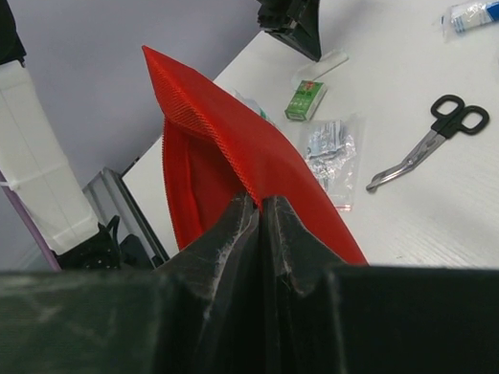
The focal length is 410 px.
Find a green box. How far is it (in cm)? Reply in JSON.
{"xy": [308, 96], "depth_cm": 55.6}
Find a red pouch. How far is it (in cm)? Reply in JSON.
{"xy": [230, 156], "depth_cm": 14.7}
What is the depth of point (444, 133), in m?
0.44
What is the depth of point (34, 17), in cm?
57.7
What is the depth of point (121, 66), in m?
0.68
